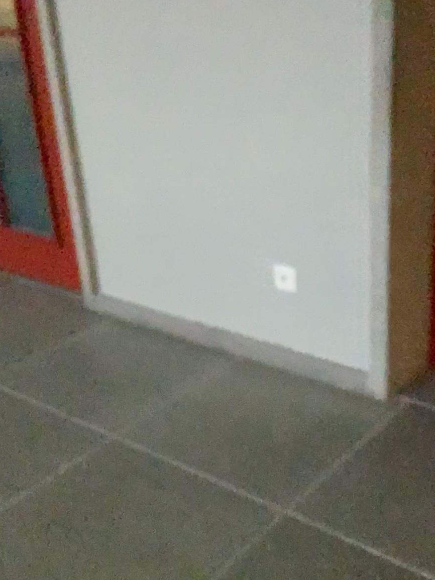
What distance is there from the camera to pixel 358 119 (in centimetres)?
236

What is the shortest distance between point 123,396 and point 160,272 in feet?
1.97

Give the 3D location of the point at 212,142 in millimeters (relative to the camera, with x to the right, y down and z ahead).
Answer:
(-15, -507, 2782)

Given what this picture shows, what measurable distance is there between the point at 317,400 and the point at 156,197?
3.23ft

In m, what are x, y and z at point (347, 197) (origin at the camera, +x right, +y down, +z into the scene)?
(0.40, -0.28, 2.48)

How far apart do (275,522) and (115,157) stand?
1616 millimetres

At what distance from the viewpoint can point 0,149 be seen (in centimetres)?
373

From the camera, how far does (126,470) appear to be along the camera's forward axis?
2.38 meters

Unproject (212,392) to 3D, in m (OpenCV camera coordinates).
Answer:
(-0.02, 0.35, 2.77)

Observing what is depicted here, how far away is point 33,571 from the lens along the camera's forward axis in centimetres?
202

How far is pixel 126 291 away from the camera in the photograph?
11.0ft

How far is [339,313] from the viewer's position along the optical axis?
2660 millimetres

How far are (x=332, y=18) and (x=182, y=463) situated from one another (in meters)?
1.36

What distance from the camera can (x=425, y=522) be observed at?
80.5 inches

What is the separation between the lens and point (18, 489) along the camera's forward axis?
2.34 m

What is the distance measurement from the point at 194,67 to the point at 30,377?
1.24 metres

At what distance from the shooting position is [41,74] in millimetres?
3252
